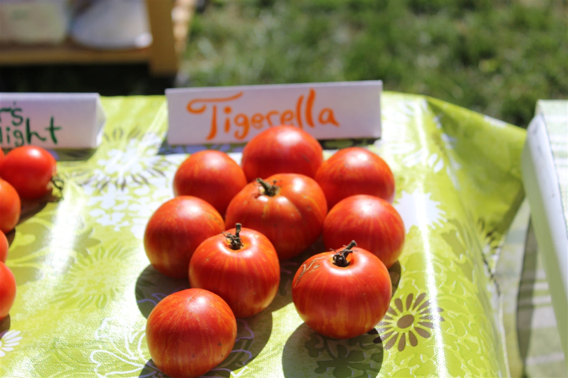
the white sign card at (274,111) depth (from camera) - 23.5 inches
the point at (266,103) depth (from camera) - 23.4 inches
the tomato at (282,210) depth (from camera) - 19.1 inches
the point at (142,143) depth (from camera) - 23.7 inches
